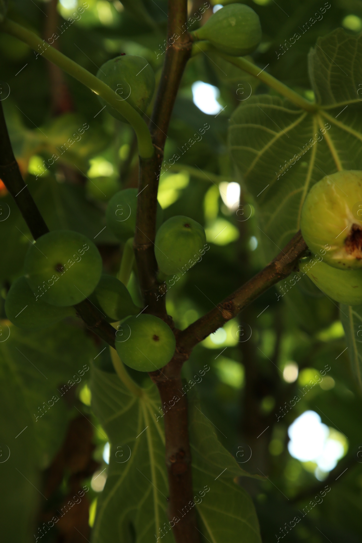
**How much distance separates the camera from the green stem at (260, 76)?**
35.8 cm

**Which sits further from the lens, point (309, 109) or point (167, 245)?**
point (309, 109)

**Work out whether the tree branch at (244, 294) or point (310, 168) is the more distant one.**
point (310, 168)

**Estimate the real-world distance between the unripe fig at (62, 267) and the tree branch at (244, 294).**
8.3 cm

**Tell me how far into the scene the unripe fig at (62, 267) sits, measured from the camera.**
30.0 cm

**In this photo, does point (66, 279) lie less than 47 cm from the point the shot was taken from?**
yes

